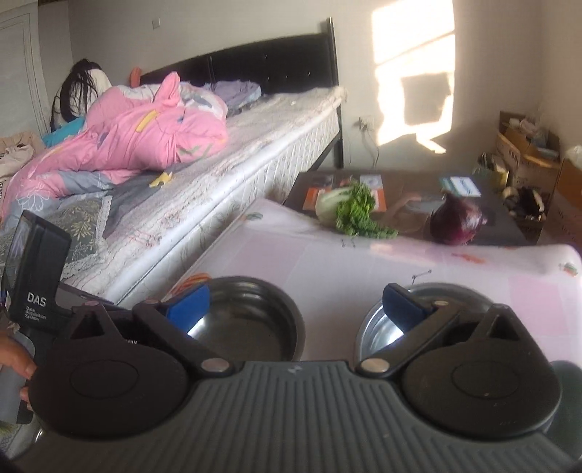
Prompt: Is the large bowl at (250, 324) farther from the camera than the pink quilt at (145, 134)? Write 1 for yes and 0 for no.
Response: 0

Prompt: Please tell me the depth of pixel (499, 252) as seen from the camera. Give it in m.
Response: 0.371

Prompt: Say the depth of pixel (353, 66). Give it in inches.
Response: 55.5

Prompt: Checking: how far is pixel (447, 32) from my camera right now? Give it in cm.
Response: 106.6

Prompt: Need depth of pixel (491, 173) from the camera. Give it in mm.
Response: 1127

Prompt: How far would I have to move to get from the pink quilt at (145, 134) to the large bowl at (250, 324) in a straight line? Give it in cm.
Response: 59.7

